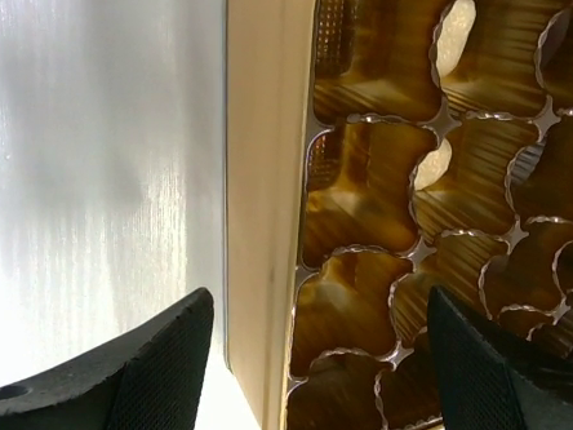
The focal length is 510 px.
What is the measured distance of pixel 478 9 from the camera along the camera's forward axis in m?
0.172

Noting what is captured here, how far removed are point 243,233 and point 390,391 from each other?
0.305 feet

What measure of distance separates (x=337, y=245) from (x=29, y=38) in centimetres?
10.9

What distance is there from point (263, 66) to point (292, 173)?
33mm

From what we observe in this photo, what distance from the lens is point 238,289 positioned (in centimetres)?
18.9

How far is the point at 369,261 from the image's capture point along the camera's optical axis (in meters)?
0.192

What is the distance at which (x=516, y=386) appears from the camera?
0.075 m

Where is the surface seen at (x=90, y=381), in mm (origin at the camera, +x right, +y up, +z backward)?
(-31, -27, -82)

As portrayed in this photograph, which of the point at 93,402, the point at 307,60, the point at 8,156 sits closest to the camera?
the point at 93,402

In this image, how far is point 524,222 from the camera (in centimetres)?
19.3

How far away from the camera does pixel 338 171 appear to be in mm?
194

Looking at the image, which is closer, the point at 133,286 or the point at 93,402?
the point at 93,402

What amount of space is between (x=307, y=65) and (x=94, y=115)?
2.85 inches

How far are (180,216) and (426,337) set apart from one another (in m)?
0.109

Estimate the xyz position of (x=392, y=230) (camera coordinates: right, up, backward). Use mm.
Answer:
(37, -5, -174)

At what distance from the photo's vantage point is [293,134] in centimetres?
12.7

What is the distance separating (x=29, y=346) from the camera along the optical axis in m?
0.178

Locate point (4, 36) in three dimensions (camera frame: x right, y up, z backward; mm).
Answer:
(-74, 47, -138)

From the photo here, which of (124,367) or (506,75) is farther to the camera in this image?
(506,75)

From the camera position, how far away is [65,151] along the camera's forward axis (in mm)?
156

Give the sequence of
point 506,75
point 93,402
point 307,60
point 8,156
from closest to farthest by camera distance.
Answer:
point 93,402 → point 307,60 → point 8,156 → point 506,75

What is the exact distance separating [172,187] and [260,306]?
1.98 inches
